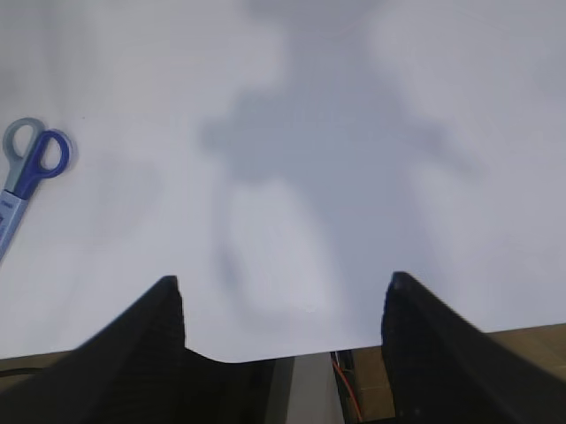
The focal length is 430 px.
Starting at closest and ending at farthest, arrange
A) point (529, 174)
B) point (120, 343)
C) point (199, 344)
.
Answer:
point (120, 343)
point (529, 174)
point (199, 344)

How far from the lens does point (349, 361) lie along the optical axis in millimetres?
1153

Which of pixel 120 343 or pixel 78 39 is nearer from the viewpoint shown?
pixel 120 343

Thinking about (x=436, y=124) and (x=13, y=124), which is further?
(x=13, y=124)

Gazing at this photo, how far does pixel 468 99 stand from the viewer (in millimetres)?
290

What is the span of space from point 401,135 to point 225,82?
12.8cm

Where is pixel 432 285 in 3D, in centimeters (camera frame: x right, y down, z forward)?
(10.0, 6.2, 29.6)

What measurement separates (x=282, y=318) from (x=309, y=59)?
183 millimetres

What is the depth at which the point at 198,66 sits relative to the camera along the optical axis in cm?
30.9

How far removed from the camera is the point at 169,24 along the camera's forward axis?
12.22 inches

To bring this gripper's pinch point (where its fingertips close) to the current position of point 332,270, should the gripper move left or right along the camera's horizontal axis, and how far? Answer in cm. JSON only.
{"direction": "right", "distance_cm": 3.4}

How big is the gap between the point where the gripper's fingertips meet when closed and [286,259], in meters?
0.19

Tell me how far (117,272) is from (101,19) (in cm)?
18.4

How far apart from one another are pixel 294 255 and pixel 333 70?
0.13 m

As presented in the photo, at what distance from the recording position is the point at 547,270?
28.8cm

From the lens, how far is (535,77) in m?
0.28

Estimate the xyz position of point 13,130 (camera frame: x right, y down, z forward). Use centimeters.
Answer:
(-20.1, -4.8, 32.4)

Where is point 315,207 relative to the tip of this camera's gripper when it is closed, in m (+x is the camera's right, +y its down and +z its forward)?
(0.022, -0.017, 0.182)

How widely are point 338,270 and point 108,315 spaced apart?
0.17 metres

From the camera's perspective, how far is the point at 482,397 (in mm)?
66

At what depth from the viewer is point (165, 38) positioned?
12.25 inches

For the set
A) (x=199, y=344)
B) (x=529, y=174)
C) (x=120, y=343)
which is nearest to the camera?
(x=120, y=343)

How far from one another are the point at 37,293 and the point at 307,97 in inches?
9.73

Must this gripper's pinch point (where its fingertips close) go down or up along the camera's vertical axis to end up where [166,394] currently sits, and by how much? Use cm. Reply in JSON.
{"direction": "down", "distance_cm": 2.2}

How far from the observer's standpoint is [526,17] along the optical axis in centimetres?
28.5

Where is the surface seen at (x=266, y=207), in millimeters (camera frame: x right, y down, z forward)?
(-13, 9, 307)

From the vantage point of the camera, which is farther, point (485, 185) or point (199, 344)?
point (199, 344)
